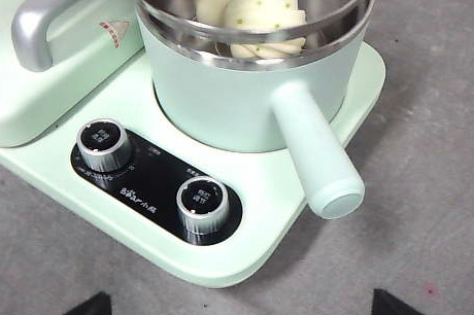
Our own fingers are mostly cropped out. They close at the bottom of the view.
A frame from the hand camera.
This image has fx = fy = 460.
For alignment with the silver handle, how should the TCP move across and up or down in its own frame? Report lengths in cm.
The offset is 13.7 centimetres left and 7.1 centimetres up.
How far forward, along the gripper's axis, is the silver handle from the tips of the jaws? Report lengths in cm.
22.8 centimetres along the approach axis.
